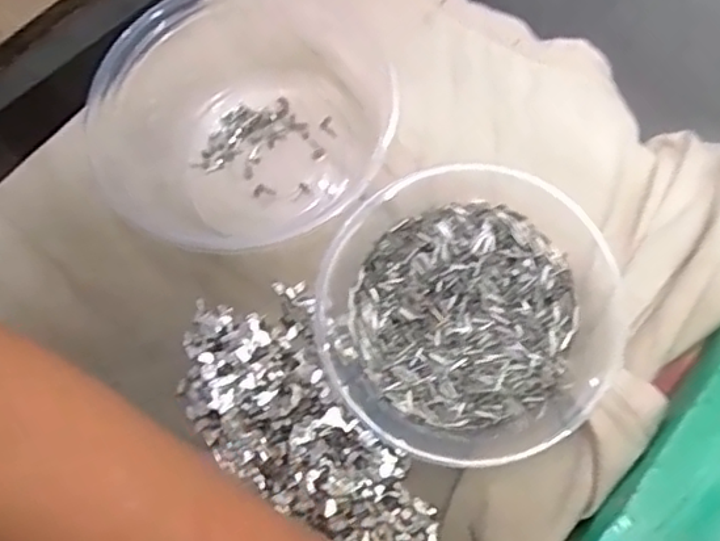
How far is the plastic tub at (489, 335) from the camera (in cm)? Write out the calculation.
Edges: (314, 317), (624, 315)
Real size ≈ 13.6 cm
Size in pixels = sqrt((624 - 314)^2 + (317 - 315)^2) = 310 px
Focal length ≈ 740 px
Depth = focal length * real size / size in pixels = 740 * 13.6 / 310 = 32.5 cm
